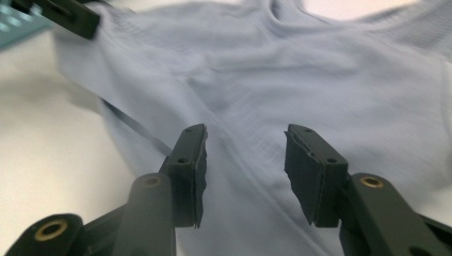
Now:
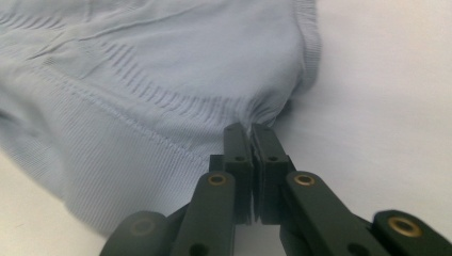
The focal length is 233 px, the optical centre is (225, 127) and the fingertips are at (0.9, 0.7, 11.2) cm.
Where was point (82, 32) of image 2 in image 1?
[214, 62]
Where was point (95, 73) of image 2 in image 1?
[222, 110]
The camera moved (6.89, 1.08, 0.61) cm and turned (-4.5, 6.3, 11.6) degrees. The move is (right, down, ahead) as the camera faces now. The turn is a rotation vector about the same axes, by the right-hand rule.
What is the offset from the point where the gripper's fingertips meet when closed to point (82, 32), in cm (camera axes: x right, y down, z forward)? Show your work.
Same point in image 1: (214, 62)
Lens distortion: small
Without the rotation = (214, 62) rotated by (4.5, -6.3, -11.6) degrees = (172, 47)
Shift in x = 172 - 82 = 90 px
Pixels from centre = 172 - 225 = -53 px
Depth = (focal length * move right - pixels from centre * move ahead) / shift = (233 * 6.89 - (-53) * 0.61) / 90 = (1605.37 - (-32.33)) / 90 = 1637.7 / 90 = 18.2 cm
Right of the camera ~ -11.3 cm
Down from the camera ~ -7.5 cm
From the fingertips = (right, down, depth) - fingertips = (-11.3, -7.5, 18.2) - (0.9, 0.7, 11.2) = (-12.2, -8.2, 7.0) cm
Between the fingers? no
